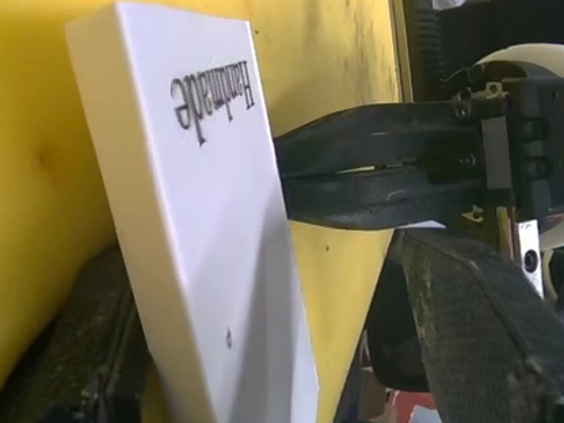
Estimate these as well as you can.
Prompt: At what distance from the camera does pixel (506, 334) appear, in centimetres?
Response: approximately 6.5 cm

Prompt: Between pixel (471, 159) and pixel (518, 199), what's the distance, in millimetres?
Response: approximately 16 mm

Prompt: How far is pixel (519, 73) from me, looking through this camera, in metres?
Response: approximately 0.155 m

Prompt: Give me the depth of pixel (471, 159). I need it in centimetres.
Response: approximately 14.8 cm

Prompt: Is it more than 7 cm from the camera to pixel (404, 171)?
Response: yep

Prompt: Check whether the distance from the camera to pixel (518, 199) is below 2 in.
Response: nope

